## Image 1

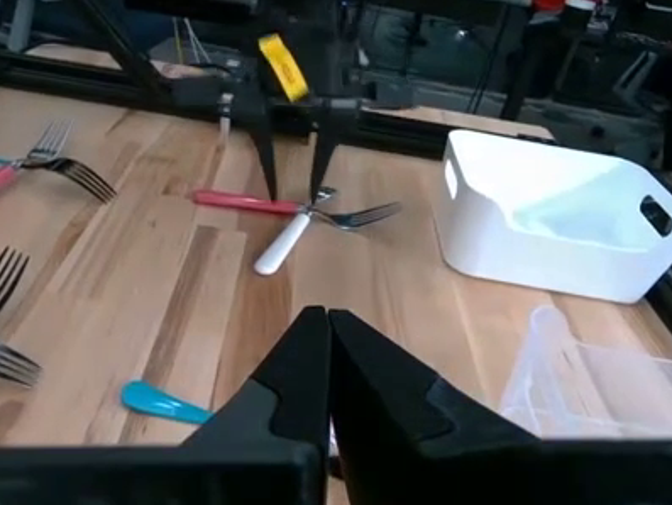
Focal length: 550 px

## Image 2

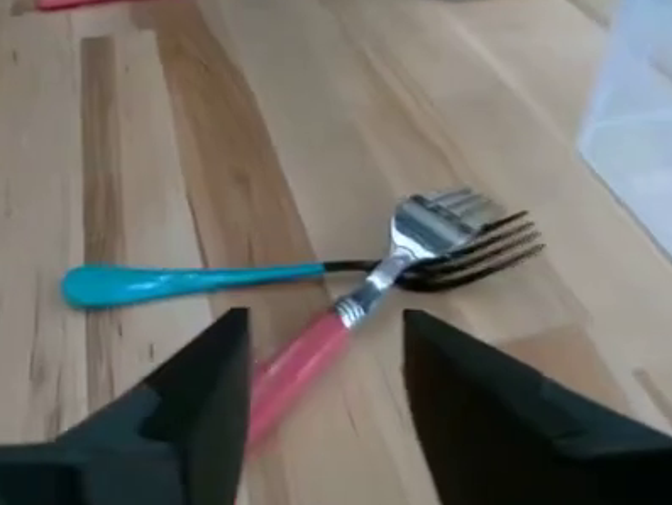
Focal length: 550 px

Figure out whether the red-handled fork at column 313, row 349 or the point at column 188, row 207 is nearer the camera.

the red-handled fork at column 313, row 349

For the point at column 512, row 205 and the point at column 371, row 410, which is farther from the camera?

the point at column 512, row 205

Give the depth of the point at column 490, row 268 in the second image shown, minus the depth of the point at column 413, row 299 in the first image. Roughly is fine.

-24 cm

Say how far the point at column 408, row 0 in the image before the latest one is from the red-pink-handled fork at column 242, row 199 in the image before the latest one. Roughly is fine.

66 cm

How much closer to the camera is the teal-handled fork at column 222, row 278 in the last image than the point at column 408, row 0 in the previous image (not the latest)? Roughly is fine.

79 cm

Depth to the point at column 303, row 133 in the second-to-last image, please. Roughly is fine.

66 cm

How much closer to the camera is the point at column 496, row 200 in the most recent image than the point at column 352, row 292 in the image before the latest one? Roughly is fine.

20 cm

